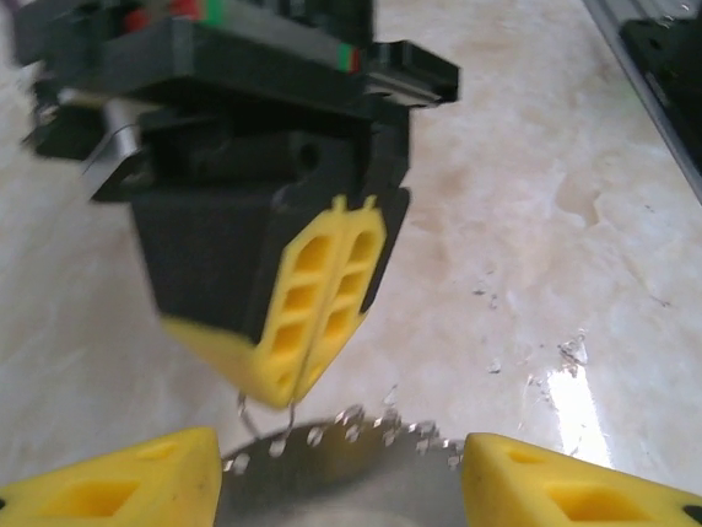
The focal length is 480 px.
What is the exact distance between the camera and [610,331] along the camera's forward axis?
24.8 cm

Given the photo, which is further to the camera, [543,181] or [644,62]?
[644,62]

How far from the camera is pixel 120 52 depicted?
0.081 meters

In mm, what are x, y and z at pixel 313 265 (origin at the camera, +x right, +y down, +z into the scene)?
(-9, 1, 117)

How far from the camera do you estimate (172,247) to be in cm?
11.8

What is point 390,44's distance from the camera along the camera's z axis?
0.122 m

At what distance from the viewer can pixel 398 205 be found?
131 mm

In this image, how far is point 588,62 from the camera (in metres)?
0.406

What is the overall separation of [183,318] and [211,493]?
0.045 meters

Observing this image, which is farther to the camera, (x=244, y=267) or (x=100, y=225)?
(x=100, y=225)

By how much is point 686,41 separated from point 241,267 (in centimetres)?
40.2

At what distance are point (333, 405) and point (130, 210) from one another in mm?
138

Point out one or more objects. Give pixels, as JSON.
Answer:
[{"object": "keyring", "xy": [244, 415]}]

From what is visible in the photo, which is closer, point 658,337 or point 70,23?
point 70,23

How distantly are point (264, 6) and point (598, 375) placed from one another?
222 mm

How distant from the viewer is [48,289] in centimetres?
27.3

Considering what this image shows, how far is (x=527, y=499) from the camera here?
2.57 inches

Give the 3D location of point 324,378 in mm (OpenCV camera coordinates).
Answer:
(-13, 57, 236)
